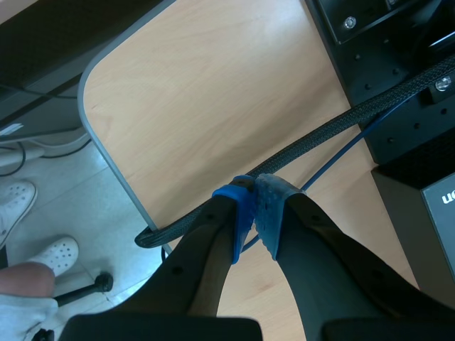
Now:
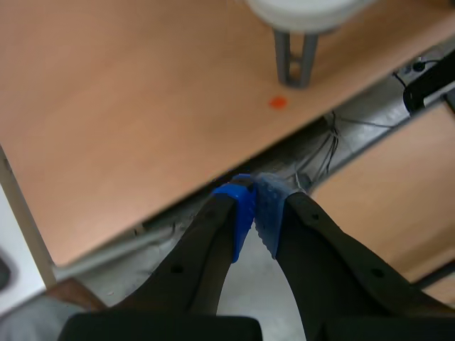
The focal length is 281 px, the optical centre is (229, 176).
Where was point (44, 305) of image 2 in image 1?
out of view
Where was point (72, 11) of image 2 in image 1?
out of view
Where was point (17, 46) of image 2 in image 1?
out of view
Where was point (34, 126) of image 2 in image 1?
out of view
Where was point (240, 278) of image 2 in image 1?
[117, 207]
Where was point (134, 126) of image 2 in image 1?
out of view
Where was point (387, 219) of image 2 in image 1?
[194, 113]
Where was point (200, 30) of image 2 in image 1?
out of view
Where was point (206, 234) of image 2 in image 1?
on the gripper
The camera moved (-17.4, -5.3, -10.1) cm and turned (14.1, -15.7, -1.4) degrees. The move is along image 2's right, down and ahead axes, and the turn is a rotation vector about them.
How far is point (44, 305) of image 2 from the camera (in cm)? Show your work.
In image 1: out of view, so can't triangulate
Estimated depth ≈ 64.7 cm
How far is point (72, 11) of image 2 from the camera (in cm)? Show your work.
In image 1: out of view, so can't triangulate
Estimated depth ≈ 50.7 cm
